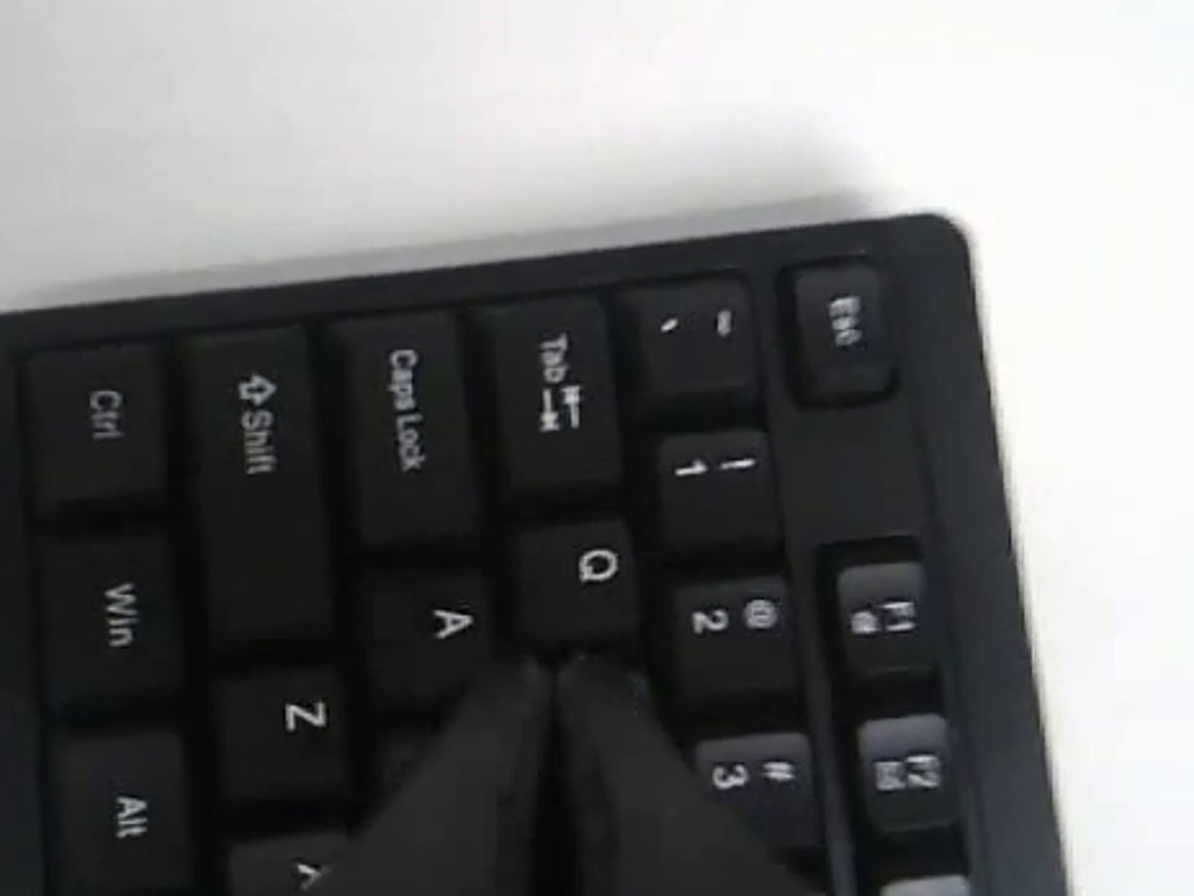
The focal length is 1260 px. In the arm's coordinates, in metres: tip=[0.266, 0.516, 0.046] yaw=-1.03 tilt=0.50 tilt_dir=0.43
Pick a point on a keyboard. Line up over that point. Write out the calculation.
Keyboard: pixel (232, 529)
Where the gripper would land: (515, 764)
Error right in the picture: about -0.036 m
Error up in the picture: about 0.029 m
Picture right, in the arm's axes = (cos(yaw), sin(yaw)) = (cos(-1.03), sin(-1.03)) = (0.515, -0.857)
Picture up, in the arm's axes = (-sin(yaw), cos(yaw)) = (0.857, 0.515)
Move = error right * picture right + error up * picture up = -0.036 * (0.515, -0.857) + 0.029 * (0.857, 0.515) = (0.006, 0.046) m
New position = tip + move = (0.266, 0.516) + (0.006, 0.046) = (0.272, 0.562) m
Length of the move = sqrt(0.006^2 + 0.046^2) = 0.046 m
Lined up before the move (within 0.02 m)? 0.046 >= 0.02, so no
